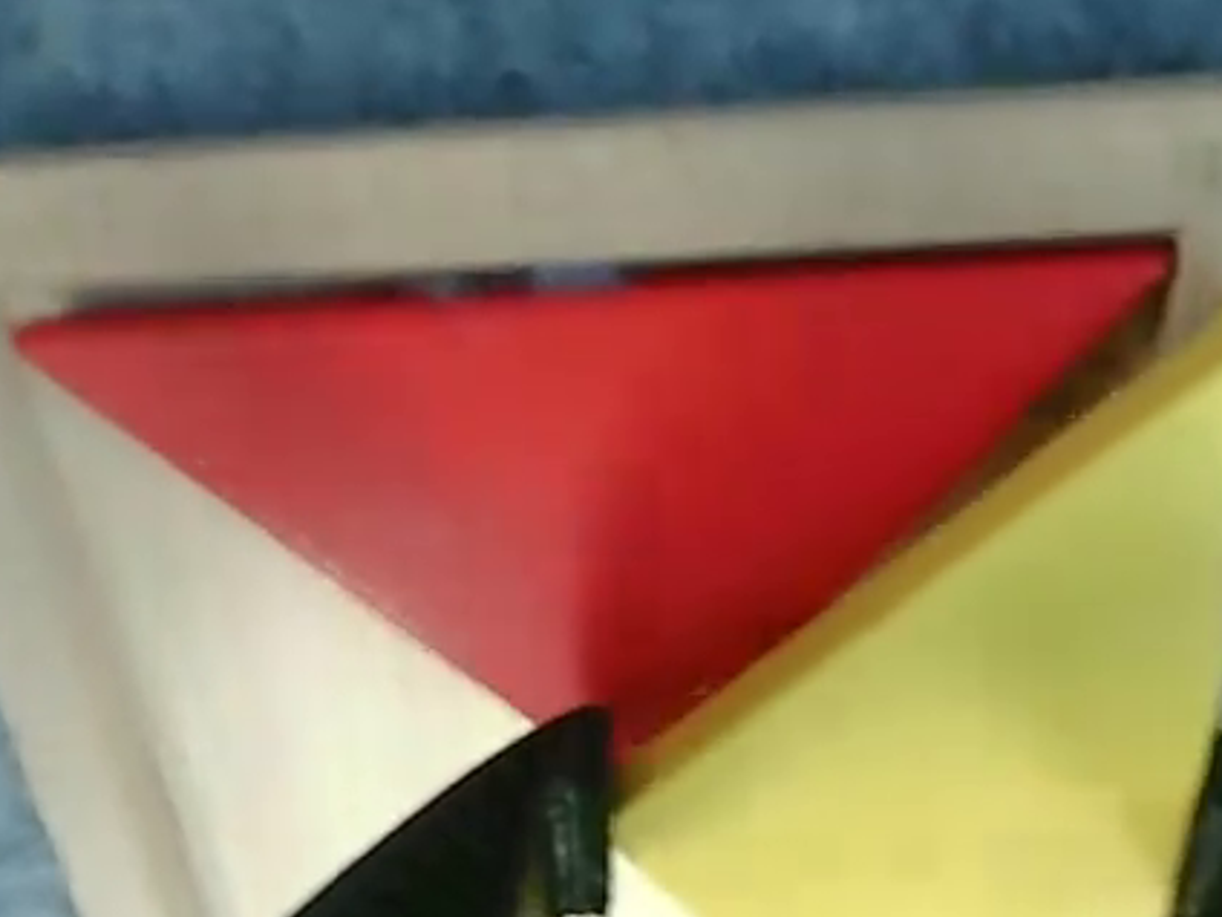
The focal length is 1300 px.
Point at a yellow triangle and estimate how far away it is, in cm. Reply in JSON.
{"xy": [926, 811], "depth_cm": 10.9}
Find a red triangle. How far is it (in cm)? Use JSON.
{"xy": [600, 494], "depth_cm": 11.2}
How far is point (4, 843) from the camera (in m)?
0.15
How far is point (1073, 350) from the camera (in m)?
0.10
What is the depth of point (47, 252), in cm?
10.8
